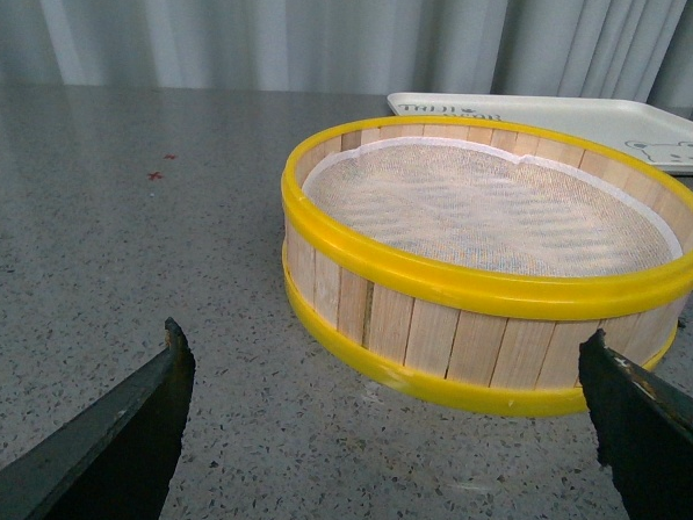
(1) Distance from camera: which is greater, the spot at (x=143, y=50) or the spot at (x=380, y=207)?
Solution: the spot at (x=143, y=50)
(2) How far is the spot at (x=360, y=178) to the spot at (x=121, y=188)?
Solution: 0.199 m
(3) What's the z-distance of the spot at (x=295, y=347) from the camera?
Solution: 0.226 m
(4) Between the spot at (x=121, y=188) and the spot at (x=21, y=281), what's closest to the camera?
Solution: the spot at (x=21, y=281)
(5) Which is farther away in this picture, the spot at (x=656, y=440) or the spot at (x=360, y=178)?
Solution: the spot at (x=360, y=178)
(6) How far is the spot at (x=380, y=207) from the spot at (x=143, y=50)?
Solution: 0.573 m
